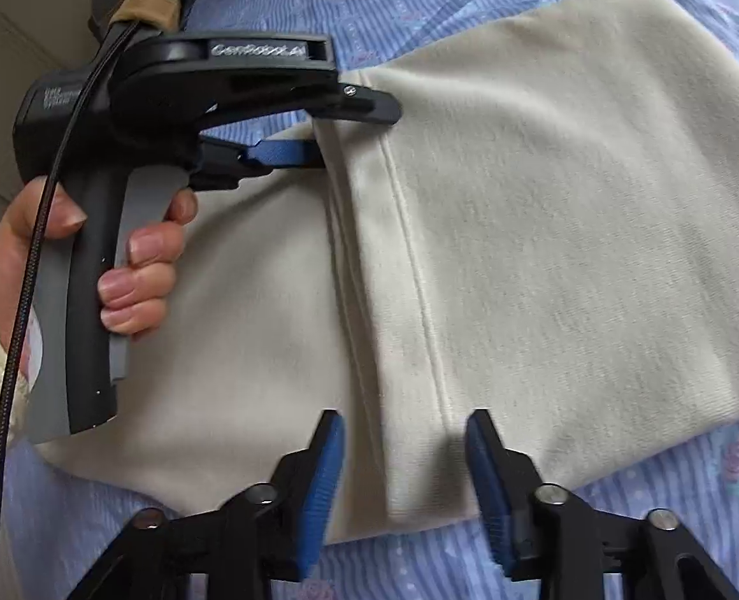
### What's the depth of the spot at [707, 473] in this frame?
4.0 in, roughly.

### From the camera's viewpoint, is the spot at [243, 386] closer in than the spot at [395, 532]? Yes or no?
No

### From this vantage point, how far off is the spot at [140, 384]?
9.5 in.

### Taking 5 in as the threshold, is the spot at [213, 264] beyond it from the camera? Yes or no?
Yes

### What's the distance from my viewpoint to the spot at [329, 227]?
Estimated at 8.3 in.

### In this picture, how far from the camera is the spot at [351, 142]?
Approximately 7.7 in.

